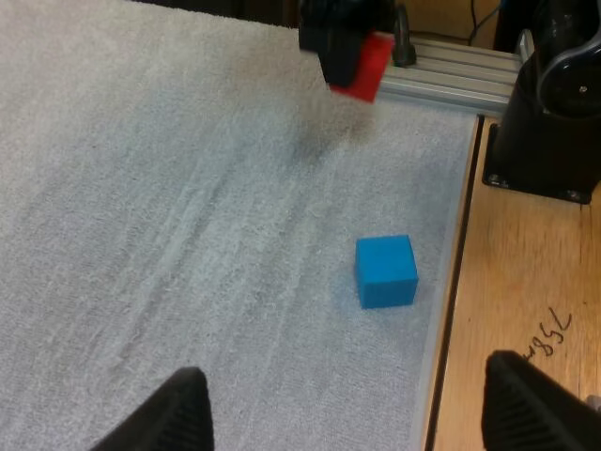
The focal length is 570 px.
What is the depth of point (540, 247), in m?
0.484
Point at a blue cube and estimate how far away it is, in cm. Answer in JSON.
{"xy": [385, 271], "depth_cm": 42.2}
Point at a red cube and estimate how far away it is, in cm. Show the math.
Position in the image: (362, 66)
Opposite edges: (351, 96), (375, 32)
Size in the image = sqrt((375 - 351)^2 + (96 - 32)^2) = 68 px
True size: about 5.5 cm
Depth = focal length * true size / size in the image = 570 * 5.5 / 68 = 46.1 cm
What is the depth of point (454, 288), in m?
0.465
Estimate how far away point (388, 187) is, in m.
0.523
